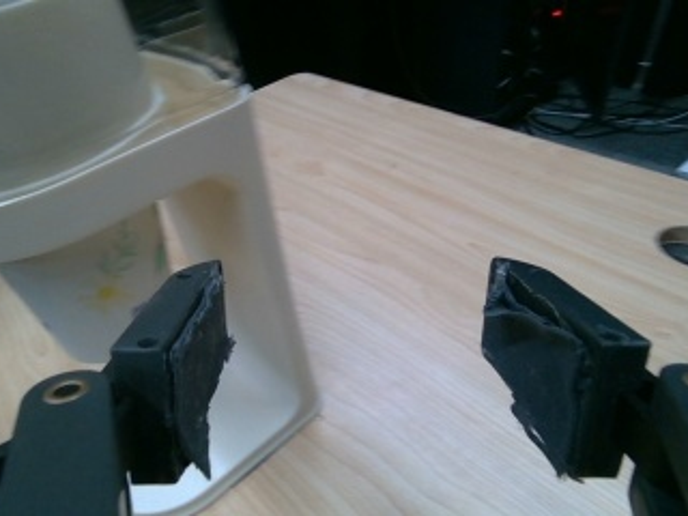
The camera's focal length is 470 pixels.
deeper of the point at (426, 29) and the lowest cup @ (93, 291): point at (426, 29)
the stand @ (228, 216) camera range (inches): 7.2
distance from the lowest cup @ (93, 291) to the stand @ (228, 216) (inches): 2.2
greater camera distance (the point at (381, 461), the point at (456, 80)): point at (456, 80)
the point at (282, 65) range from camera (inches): 67.8
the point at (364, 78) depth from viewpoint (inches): 73.3
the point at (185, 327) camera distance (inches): 3.0
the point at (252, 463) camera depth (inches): 9.7
